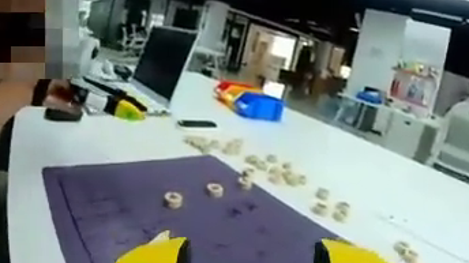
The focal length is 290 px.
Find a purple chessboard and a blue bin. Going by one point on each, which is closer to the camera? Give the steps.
Purple chessboard: at (252, 243), depth ≈ 35.9 cm
Blue bin: at (252, 105), depth ≈ 104.7 cm
Depths: 35.9 < 104.7
Closer: purple chessboard
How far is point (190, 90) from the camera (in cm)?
129.3
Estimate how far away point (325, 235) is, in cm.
41.1
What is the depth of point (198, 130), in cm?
76.4
